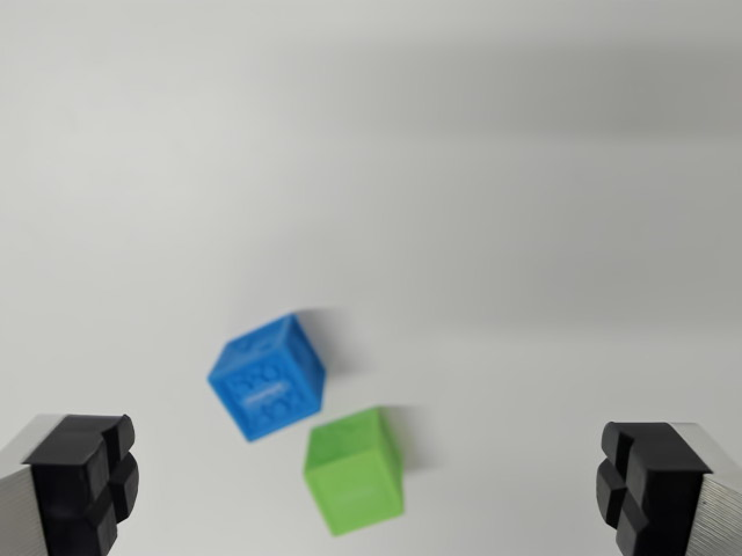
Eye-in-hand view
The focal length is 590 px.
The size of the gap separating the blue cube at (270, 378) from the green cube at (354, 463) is 32 mm.
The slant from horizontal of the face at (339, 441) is 89°.
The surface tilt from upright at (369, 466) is 85°.
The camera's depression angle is 72°.
